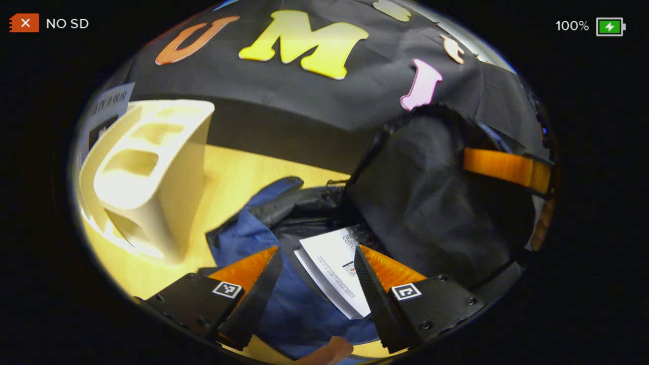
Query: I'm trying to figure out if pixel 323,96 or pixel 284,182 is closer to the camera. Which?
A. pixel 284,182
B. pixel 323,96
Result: A
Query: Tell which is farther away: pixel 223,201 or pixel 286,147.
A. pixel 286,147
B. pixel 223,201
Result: A
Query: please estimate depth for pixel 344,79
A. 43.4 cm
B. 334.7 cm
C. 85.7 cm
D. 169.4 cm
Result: A
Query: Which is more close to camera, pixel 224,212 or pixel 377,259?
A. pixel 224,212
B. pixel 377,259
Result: B
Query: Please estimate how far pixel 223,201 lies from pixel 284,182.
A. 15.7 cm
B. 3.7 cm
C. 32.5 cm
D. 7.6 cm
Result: A
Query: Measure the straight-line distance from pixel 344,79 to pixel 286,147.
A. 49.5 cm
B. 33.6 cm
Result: B
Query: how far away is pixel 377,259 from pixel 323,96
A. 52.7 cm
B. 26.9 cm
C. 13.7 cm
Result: A
